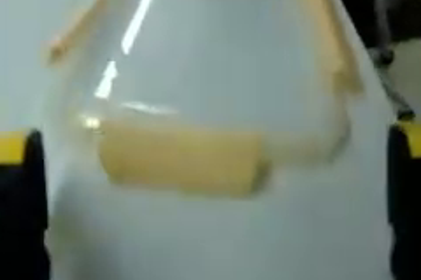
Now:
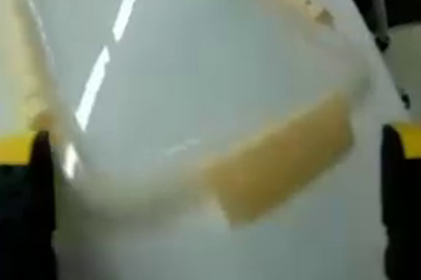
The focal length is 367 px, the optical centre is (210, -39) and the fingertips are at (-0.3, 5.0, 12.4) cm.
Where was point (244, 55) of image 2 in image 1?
[248, 69]
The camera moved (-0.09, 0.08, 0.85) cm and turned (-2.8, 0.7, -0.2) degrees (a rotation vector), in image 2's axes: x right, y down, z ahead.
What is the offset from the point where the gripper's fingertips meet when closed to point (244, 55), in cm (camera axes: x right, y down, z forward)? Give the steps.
In image 1: (248, 69)
Lens distortion: small
Corrected for the turn = (248, 69) rotated by (2.8, -0.7, 0.2) degrees = (243, 50)
Disparity in y = 50 - 55 = -5 px, too small to triangulate
Estimated depth ~ 19.1 cm
Right of the camera = (x - centre x) * depth / focal length = (244 - 210) * 19.1 / 367 = 1.8 cm
Down from the camera = (y - centre y) * depth / focal length = (55 - (-39)) * 19.1 / 367 = 4.9 cm
From the fingertips = (right, down, depth) - fingertips = (1.8, 4.9, 19.1) - (-0.3, 5.0, 12.4) = (2.1, -0.1, 6.7) cm
If I closed now, would that point be between the fingertips? no
